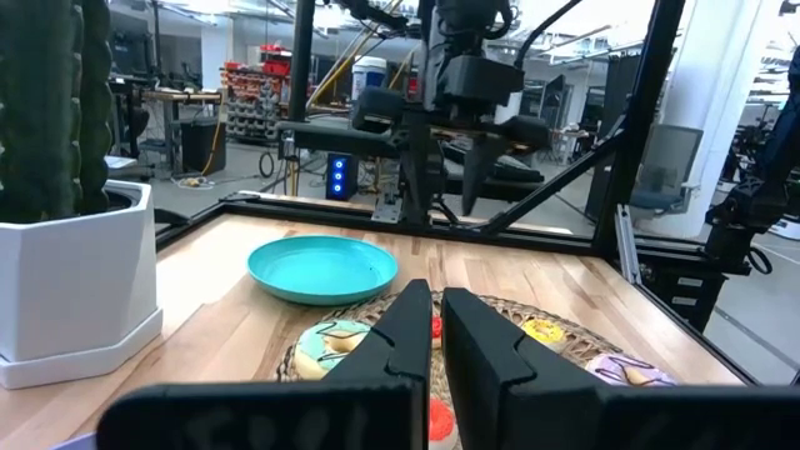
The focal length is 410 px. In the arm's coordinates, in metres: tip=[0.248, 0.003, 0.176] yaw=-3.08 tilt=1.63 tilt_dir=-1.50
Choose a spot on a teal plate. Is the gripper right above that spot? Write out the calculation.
Teal plate: at (320, 270)
Where the gripper would land: below the picture
Offset right in the picture ~ -0.092 m
Offset up in the picture ~ 0.338 m
Picture right, in the arm's axes = (cos(yaw), sin(yaw)) = (cos(-3.08), sin(-3.08)) = (-0.998, -0.062)
Picture up, in the arm's axes = (-sin(yaw), cos(yaw)) = (0.062, -0.998)
Move = offset right * picture right + offset up * picture up = -0.092 * (-0.998, -0.062) + 0.338 * (0.062, -0.998) = (0.113, -0.332) m
Target = tip + move = (0.248, 0.003) + (0.113, -0.332) = (0.361, -0.329) m
Distance to move = sqrt(0.113**2 + (-0.332)**2) = 0.351 m
Lined up (within 0.02 m)? 0.351 >= 0.02, so no
